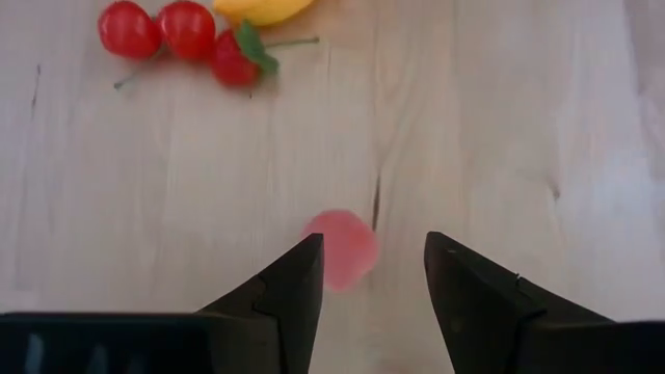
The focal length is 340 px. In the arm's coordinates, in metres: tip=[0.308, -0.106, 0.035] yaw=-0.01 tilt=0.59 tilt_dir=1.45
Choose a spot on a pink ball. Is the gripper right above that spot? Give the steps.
Pink ball: pixel (349, 238)
Going straight down, the gripper lands at: (353, 254)
Gap right in the picture ~ -0.002 m
Gap up in the picture ~ 0.007 m
Picture right, in the arm's axes = (cos(yaw), sin(yaw)) = (cos(-0.01), sin(-0.01)) = (1.000, -0.010)
Picture up, in the arm's axes = (-sin(yaw), cos(yaw)) = (0.010, 1.000)
Move = gap right * picture right + gap up * picture up = -0.002 * (1.000, -0.010) + 0.007 * (0.010, 1.000) = (-0.002, 0.007) m
Target = tip + move = (0.308, -0.106) + (-0.002, 0.007) = (0.306, -0.099) m
Distance to move = sqrt((-0.002)**2 + 0.007**2) = 0.007 m
Lined up (within 0.02 m)? 0.007 < 0.02, so yes
